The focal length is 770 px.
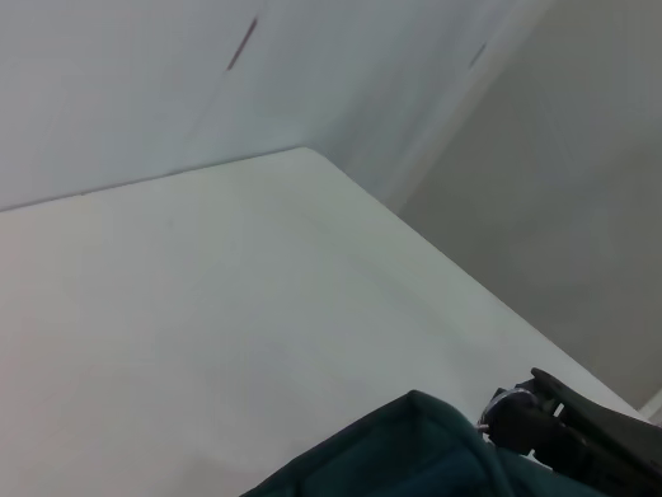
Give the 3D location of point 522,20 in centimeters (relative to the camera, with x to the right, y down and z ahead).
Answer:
(34.2, -40.7, 138.2)

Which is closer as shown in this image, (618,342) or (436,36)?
(436,36)

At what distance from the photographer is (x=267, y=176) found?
29.94 inches

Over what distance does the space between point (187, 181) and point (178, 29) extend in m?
0.18

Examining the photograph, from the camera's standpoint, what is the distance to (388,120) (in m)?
1.09

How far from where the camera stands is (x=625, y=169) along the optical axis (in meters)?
1.60

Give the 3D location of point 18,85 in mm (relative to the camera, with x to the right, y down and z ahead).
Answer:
(-166, -87, 414)

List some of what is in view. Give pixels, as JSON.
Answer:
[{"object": "bag", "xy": [384, 488]}]

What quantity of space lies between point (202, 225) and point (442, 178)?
1.18 m

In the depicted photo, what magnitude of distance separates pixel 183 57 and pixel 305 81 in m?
0.23

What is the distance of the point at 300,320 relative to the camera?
59.0 centimetres

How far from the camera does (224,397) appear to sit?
0.47 m

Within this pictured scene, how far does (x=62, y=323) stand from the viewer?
0.44 m

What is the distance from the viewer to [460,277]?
0.84 m

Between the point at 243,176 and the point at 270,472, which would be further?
the point at 243,176

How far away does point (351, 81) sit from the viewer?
844 mm

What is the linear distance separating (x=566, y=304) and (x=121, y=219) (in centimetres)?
137.0

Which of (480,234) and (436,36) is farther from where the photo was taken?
(480,234)
